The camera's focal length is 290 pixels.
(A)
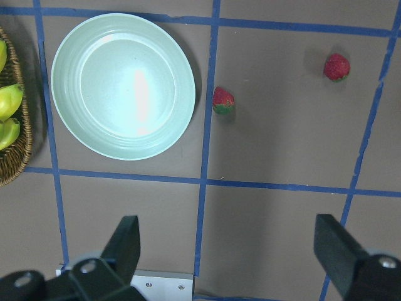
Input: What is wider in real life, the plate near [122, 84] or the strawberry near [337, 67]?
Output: the plate
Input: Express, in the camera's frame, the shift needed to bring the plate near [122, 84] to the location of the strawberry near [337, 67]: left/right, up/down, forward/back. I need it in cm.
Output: right: 28.5 centimetres; up: 1.4 centimetres; back: 3.9 centimetres
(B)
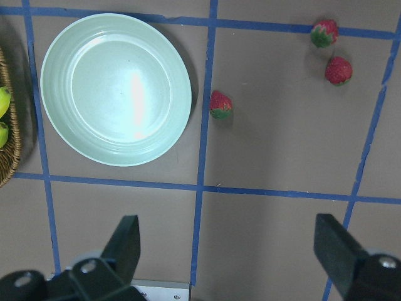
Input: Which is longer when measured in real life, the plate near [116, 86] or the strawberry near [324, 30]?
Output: the plate
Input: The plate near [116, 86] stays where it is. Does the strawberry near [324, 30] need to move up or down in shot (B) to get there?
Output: down
